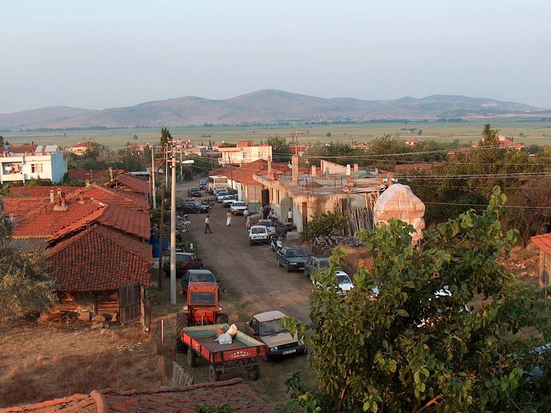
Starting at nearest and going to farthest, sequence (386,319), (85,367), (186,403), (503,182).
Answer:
1. (386,319)
2. (186,403)
3. (85,367)
4. (503,182)

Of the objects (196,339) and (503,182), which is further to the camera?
(503,182)

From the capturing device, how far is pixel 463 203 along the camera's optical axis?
4045 centimetres

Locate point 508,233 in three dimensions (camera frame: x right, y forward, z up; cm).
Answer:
(294, 821, -34)

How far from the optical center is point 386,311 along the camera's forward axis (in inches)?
330

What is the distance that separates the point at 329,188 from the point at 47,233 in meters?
21.0

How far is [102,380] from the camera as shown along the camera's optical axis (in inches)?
706

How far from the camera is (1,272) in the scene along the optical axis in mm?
21737

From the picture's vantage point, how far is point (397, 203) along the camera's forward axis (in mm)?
34304

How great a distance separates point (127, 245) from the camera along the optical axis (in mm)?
27214

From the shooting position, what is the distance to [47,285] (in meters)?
22.0

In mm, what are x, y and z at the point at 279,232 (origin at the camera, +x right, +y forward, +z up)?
(256, 45154, -1801)

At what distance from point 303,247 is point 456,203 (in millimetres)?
9728

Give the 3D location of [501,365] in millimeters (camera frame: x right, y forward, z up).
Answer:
(2929, 8371, -2052)

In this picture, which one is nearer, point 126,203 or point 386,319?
point 386,319

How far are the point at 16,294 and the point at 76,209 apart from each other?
15111mm

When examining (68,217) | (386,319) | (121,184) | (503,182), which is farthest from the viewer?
(121,184)

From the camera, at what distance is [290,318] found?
28.6 feet

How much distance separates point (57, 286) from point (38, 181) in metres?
45.4

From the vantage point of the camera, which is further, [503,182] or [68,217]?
[503,182]

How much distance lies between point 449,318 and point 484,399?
1.16 metres

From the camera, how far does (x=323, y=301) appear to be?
8.95m

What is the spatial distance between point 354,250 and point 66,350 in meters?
19.1
